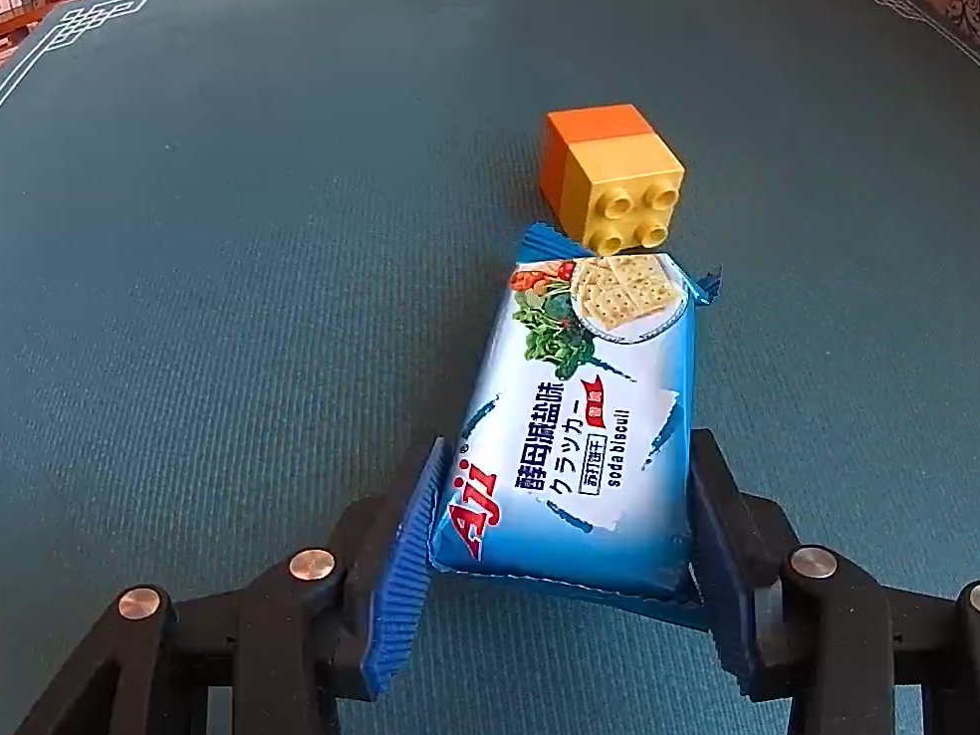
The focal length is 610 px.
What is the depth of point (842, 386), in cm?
17.2
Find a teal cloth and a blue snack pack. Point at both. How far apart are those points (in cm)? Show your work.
Teal cloth: at (201, 263), depth ≈ 18.1 cm
Blue snack pack: at (572, 456), depth ≈ 11.0 cm
Offset in the image plane ≈ 13.1 cm
Depth offset = 18.1 − 11.0 = 7.1 cm
Distance = √(offset in the image plane² + depth offset²) = √(13.1² + 7.1²) = 14.9 cm
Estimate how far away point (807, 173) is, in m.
0.245
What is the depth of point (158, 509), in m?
0.125
